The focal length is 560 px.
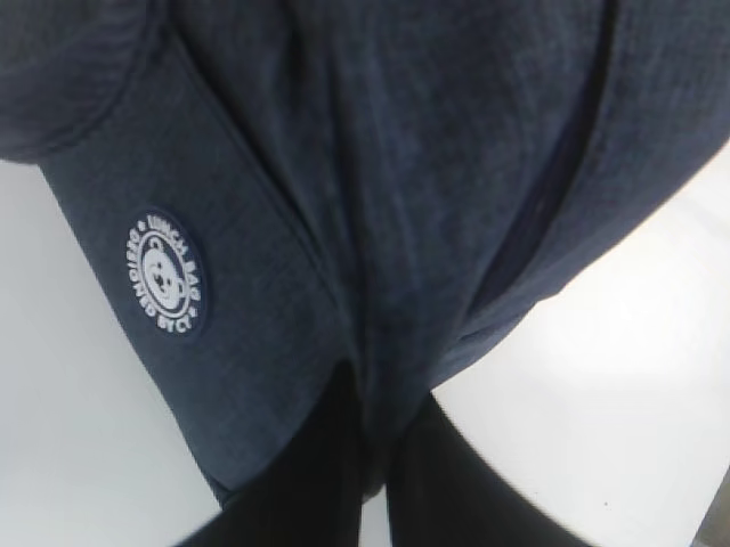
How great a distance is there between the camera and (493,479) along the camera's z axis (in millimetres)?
76

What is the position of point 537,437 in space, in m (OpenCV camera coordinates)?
(0.077, 0.081, 0.251)

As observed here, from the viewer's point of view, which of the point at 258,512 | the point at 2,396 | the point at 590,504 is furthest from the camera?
the point at 590,504

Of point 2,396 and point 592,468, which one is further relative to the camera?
point 592,468

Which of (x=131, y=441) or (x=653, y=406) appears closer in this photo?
(x=131, y=441)

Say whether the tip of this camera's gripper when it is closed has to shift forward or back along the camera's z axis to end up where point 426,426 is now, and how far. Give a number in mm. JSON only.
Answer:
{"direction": "back", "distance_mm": 31}

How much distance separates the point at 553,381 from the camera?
0.854ft

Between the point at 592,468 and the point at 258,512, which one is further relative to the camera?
the point at 592,468

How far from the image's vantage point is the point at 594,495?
0.838ft

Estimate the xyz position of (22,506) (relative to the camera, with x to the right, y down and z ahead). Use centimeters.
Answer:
(-9.2, 6.7, 15.1)

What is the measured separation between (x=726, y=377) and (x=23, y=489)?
314 mm

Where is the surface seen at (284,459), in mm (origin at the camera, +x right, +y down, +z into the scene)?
(-11, 29, 80)

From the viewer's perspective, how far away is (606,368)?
0.273m

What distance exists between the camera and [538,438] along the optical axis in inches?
9.86

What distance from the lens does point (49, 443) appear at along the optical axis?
15.7cm

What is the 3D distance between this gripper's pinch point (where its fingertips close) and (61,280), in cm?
11.0

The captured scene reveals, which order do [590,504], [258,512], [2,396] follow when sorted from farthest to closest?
[590,504], [2,396], [258,512]

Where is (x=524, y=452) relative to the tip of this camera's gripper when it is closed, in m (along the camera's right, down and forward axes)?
(0.067, 0.051, 0.127)

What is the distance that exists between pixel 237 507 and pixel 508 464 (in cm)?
20.0

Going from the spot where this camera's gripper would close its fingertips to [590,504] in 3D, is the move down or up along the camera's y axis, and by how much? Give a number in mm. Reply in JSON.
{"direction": "down", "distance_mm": 77}

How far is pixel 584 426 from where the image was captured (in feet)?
0.852

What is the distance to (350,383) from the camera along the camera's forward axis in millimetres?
103

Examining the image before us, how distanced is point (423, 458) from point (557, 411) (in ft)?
0.647

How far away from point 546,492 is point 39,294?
215mm

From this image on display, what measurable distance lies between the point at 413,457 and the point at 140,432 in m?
0.111

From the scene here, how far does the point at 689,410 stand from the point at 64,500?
10.92 inches

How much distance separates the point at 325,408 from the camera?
3.74 inches
